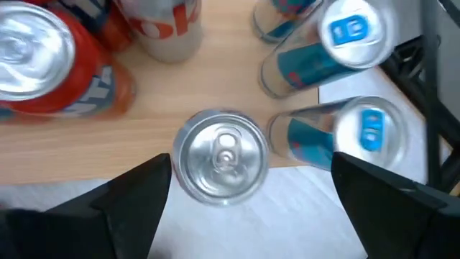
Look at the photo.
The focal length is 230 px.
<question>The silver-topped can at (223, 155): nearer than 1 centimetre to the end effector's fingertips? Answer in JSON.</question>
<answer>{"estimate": false}</answer>
